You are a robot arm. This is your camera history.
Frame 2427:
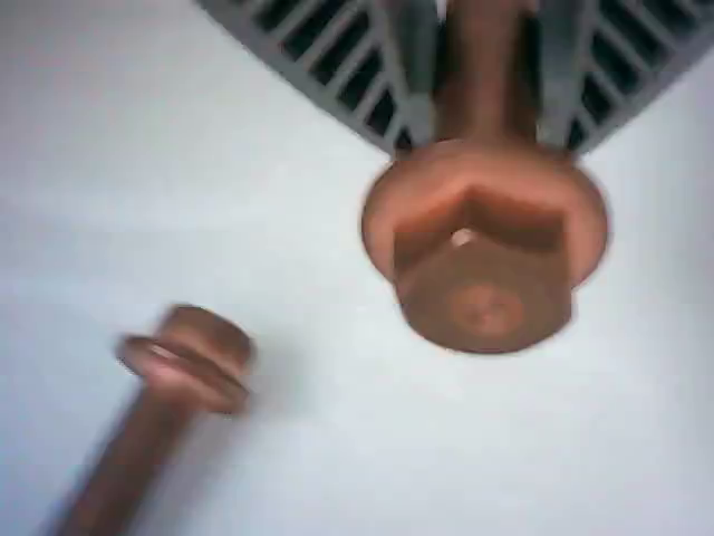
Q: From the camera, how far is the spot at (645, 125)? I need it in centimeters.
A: 17.2
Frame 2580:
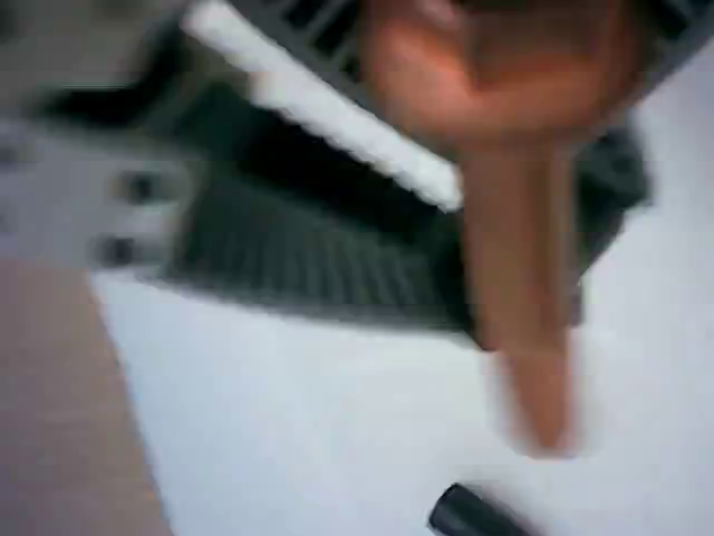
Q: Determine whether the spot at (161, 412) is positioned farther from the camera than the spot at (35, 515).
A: Yes
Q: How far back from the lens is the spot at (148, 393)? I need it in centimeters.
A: 24.8
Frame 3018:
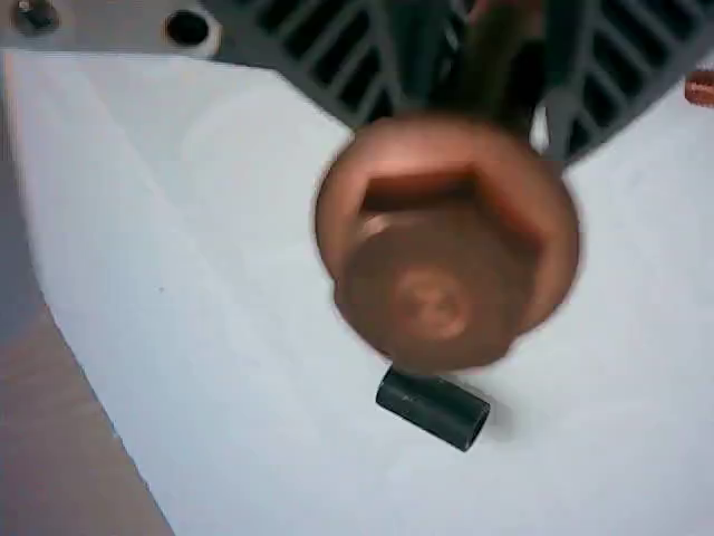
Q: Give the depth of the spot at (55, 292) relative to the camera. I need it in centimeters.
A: 22.8
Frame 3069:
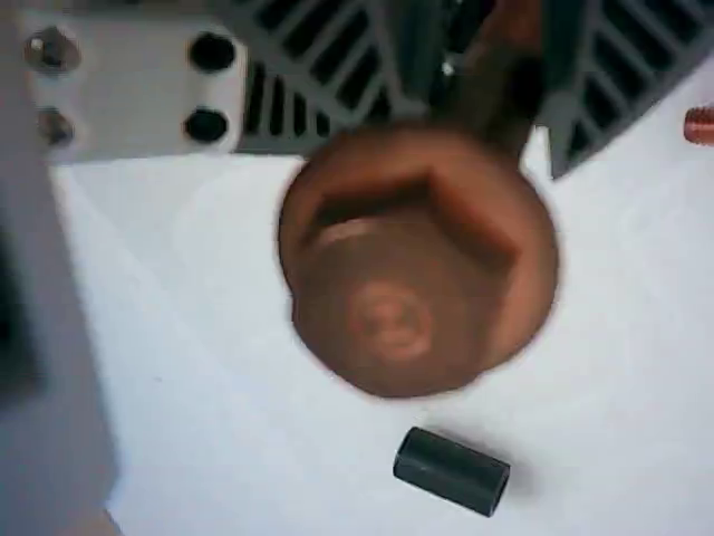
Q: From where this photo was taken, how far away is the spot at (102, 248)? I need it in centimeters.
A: 24.6
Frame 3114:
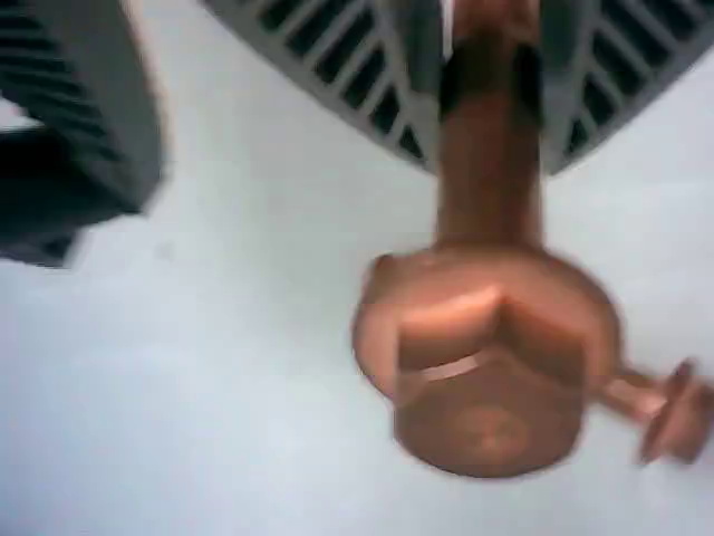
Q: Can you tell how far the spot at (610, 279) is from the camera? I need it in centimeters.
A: 25.7
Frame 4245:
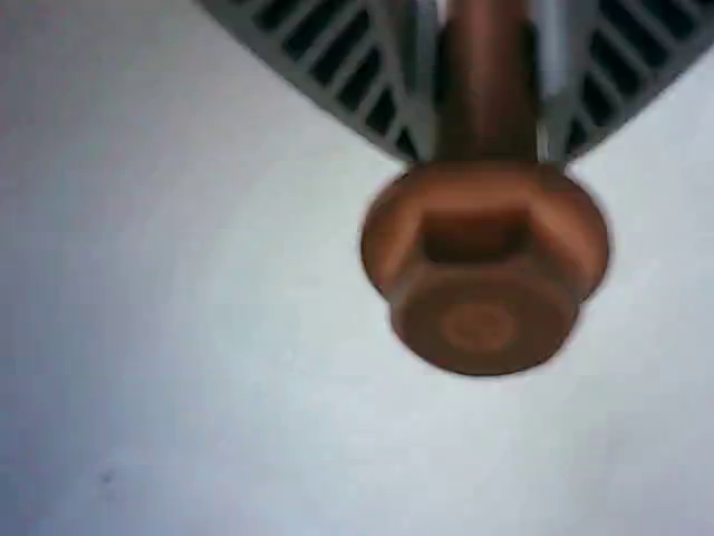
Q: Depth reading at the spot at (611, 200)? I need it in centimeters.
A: 18.1
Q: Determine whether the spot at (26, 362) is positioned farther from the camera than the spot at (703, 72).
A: Yes
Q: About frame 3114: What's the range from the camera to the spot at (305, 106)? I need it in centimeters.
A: 21.2
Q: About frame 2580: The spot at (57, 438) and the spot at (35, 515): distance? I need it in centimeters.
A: 3.1
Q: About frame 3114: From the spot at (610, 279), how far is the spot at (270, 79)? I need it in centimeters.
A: 19.0
